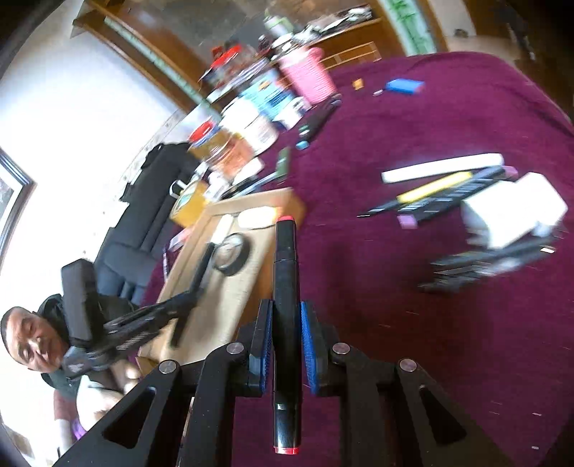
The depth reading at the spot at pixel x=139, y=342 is 15.2 centimetres.
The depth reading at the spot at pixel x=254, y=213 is 29.1 centimetres.
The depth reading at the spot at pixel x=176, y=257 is 44.8 centimetres.
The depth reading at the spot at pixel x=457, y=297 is 13.1 centimetres.
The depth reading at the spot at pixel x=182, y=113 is 152.6 centimetres.
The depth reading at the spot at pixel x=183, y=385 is 6.4 centimetres.
